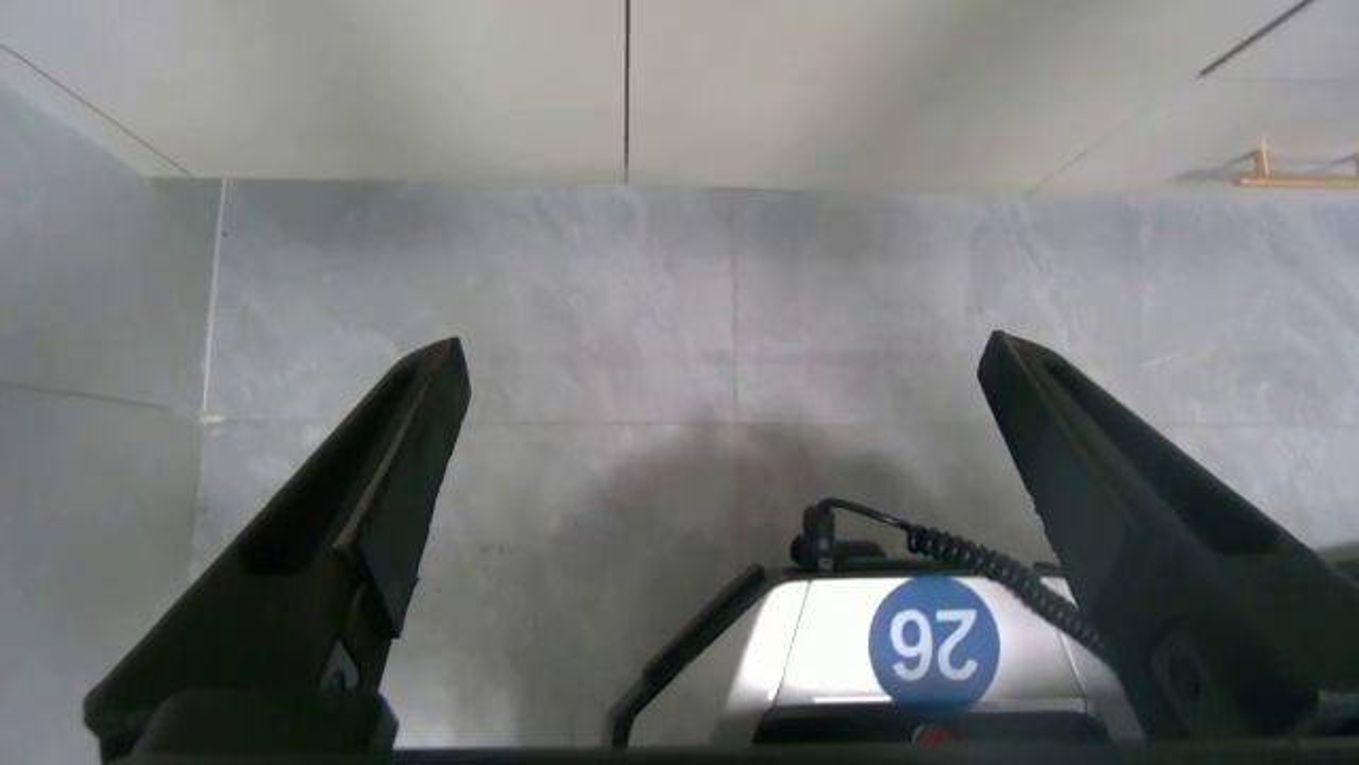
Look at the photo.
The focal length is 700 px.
Input: Give me the signed offset of the blue round sticker from the camera along each of the axes x right, y down, z forward, in millimetres.
Output: (189, 178, 500)
Input: Identify the gold handle and give its position relative to the camera as x, y, z in millimetres, using the axes x right, y down, z forward.
Output: (536, -189, 616)
